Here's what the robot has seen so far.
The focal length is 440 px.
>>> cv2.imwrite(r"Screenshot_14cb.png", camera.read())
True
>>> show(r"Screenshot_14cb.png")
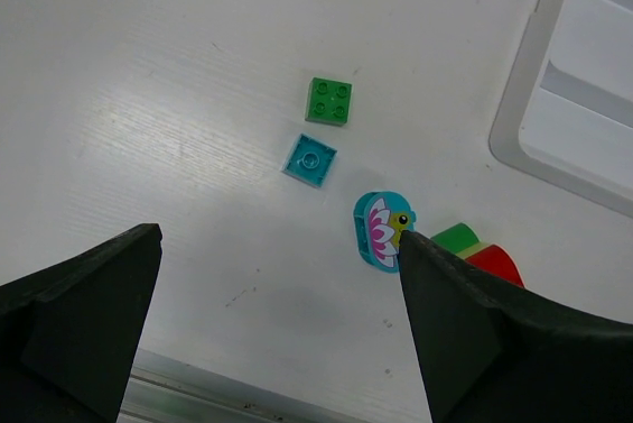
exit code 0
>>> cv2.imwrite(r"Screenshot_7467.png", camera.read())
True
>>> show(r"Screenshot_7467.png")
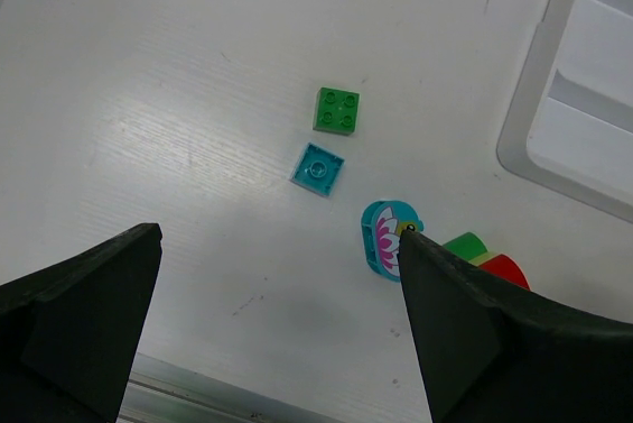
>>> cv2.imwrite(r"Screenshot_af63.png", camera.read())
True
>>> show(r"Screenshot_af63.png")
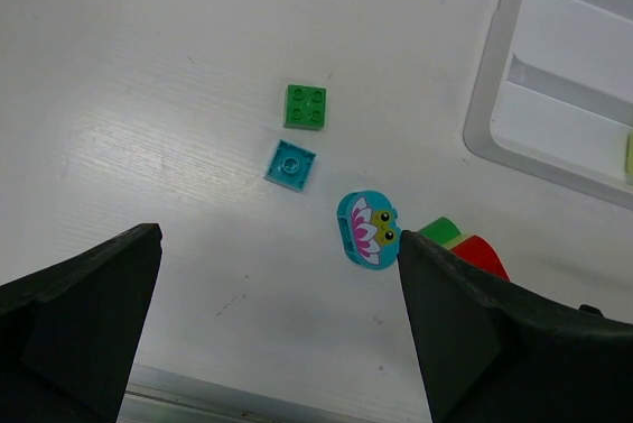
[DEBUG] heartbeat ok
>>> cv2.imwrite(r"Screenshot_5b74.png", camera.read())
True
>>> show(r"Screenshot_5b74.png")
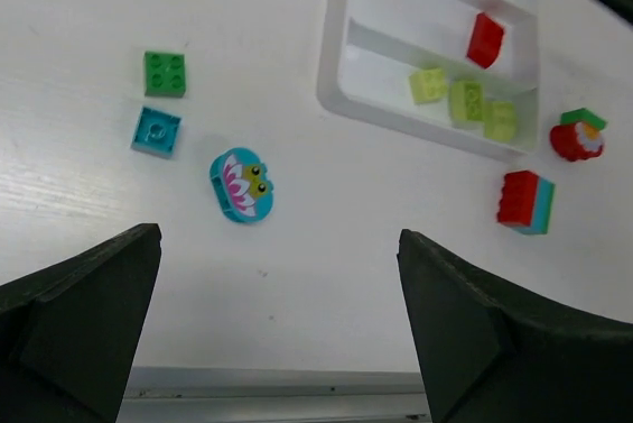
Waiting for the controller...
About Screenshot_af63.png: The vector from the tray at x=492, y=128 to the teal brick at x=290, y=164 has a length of 6.5 inches.
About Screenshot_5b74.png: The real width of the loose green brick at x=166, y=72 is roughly 1.2 inches.
